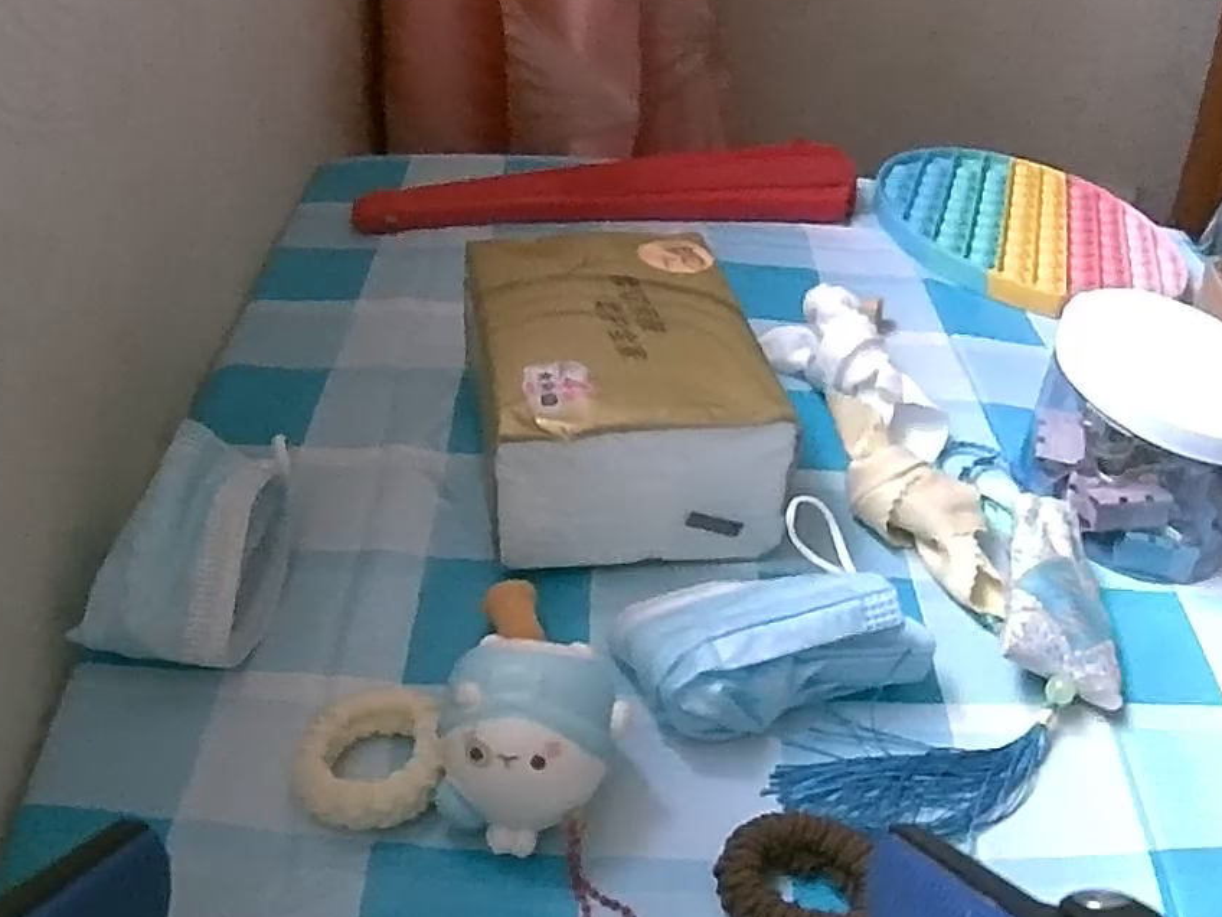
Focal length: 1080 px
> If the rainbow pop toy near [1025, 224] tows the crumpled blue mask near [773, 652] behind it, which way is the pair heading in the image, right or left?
right
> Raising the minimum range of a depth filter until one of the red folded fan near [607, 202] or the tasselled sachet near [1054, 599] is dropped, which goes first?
the tasselled sachet
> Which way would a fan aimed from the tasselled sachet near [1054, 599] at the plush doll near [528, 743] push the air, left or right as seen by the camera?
left
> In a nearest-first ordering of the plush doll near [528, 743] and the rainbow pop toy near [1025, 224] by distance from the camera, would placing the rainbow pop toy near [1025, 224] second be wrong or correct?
correct
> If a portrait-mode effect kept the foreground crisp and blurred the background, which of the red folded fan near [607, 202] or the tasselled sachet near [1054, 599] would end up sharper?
the tasselled sachet
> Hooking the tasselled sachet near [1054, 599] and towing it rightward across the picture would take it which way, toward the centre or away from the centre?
away from the centre
